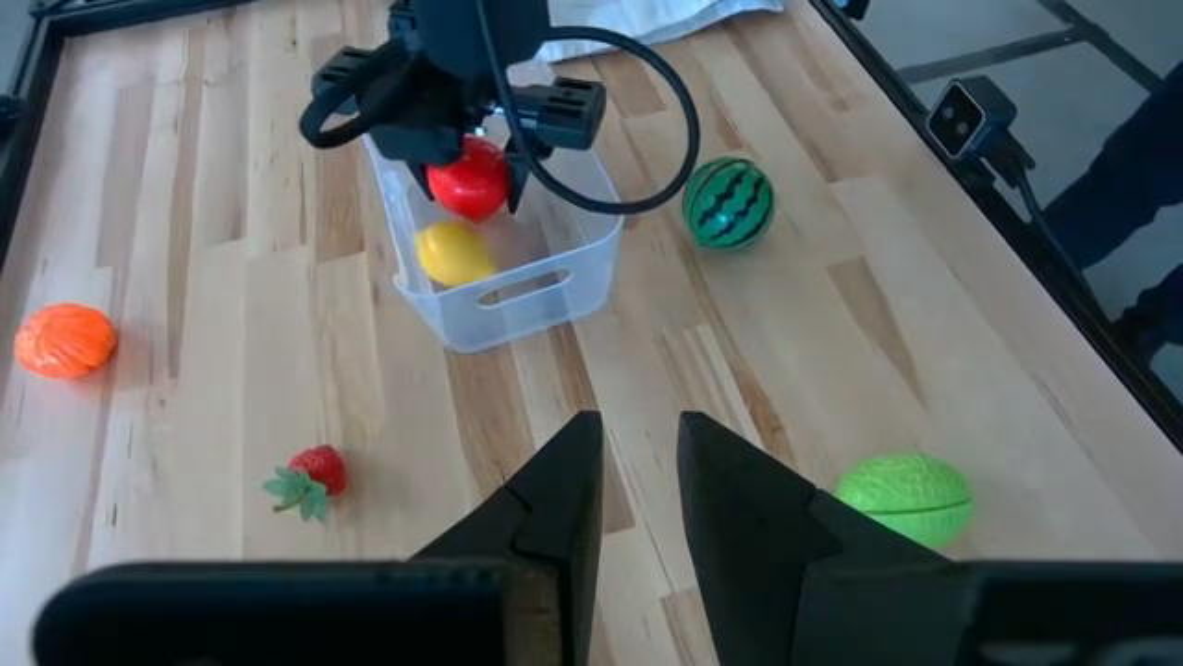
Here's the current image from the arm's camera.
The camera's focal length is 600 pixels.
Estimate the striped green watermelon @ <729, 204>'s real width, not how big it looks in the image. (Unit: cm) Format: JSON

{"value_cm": 6.0}

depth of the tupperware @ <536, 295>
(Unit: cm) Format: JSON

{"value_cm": 36.4}

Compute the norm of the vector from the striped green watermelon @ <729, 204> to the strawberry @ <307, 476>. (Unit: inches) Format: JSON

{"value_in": 12.0}

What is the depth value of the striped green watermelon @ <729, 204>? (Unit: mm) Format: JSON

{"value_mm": 396}

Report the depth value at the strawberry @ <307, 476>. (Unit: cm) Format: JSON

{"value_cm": 33.3}

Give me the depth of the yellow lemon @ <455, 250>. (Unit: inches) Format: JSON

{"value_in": 15.0}

